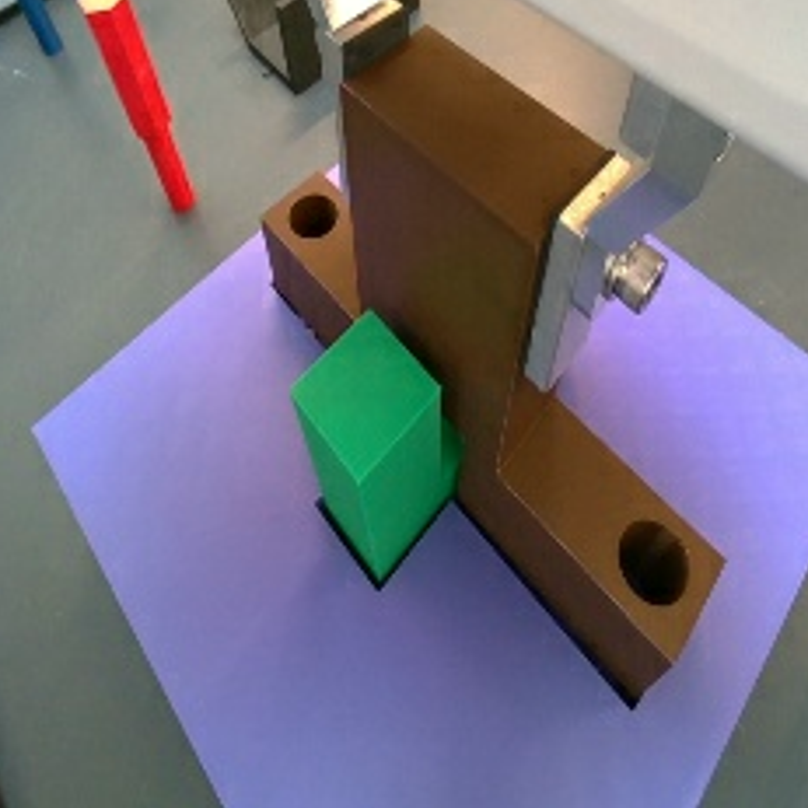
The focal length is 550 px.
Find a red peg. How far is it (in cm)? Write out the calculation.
Position in the image: (110, 12)
Opposite edges: (122, 104), (158, 89)
Apparent size = √((158 - 122)² + (104 - 89)²) = 39 px
True size ≈ 1.9 cm
Distance = focal length × true size / apparent size = 550 × 1.9 / 39 = 26.8 cm
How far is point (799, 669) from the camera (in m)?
0.215
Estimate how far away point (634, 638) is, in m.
0.154
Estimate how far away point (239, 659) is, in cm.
17.3
